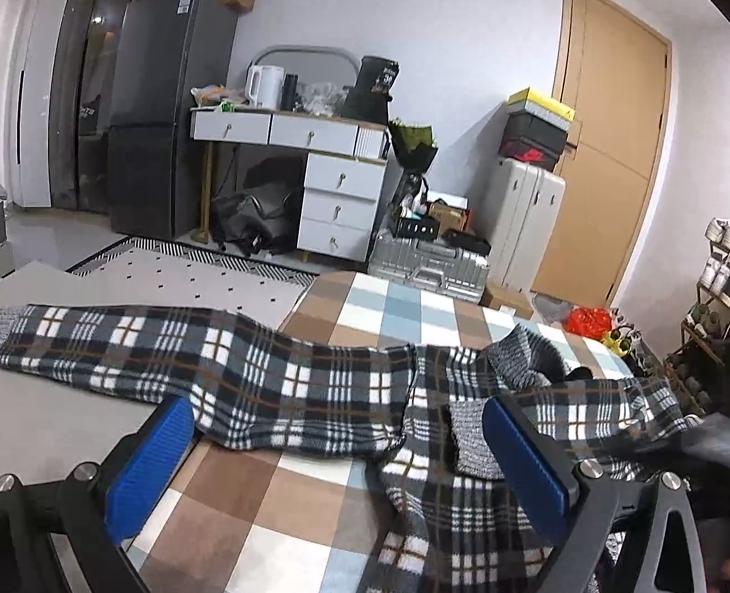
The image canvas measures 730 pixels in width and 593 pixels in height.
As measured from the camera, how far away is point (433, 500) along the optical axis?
0.217 metres

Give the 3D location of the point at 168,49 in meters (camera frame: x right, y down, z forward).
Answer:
(-0.811, -1.081, 0.974)

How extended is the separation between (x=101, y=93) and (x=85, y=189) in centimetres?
60.2

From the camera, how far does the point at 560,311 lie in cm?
173.5

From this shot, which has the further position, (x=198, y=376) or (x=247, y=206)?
(x=247, y=206)

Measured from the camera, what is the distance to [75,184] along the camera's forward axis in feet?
4.629

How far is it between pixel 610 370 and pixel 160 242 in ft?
5.772

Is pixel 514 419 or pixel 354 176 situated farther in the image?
pixel 354 176

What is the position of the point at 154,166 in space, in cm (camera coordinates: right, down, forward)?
(-96.1, -61.3, 125.9)

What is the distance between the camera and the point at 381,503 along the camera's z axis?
21.7cm

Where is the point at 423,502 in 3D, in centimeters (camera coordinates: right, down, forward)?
(4.6, 15.0, 21.3)

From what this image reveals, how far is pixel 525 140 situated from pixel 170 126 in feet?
5.056

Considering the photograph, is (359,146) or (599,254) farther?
(599,254)

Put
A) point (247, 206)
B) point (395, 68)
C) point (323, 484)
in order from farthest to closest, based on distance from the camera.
point (247, 206) > point (395, 68) > point (323, 484)

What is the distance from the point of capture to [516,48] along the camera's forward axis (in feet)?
4.036

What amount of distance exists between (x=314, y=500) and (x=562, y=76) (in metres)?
1.997

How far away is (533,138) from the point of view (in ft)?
3.994

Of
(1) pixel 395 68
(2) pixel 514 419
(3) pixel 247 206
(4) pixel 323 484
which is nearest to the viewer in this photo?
(2) pixel 514 419

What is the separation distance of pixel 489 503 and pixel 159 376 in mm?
270

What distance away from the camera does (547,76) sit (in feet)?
4.189

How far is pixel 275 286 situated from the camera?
1291 mm

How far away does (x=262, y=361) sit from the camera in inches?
11.47

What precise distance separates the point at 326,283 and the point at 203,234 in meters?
1.273
